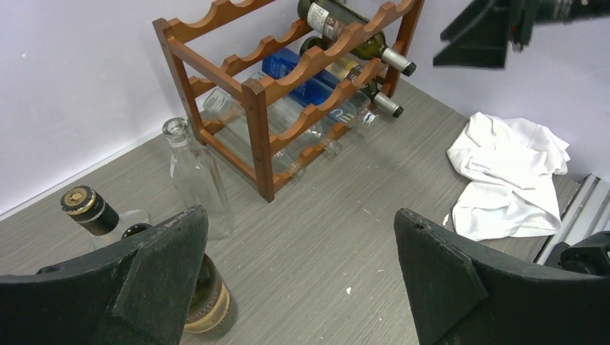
Q1. Looking at a transparency of this image from the side where it reads correctly, is the whisky bottle near x=85, y=206 to the right or left?
[1] left [2] right
A1. 1

Q2. Would the whisky bottle near x=85, y=206 get closer to the centre if the camera's view shifted right?
[1] yes [2] no
A2. 2

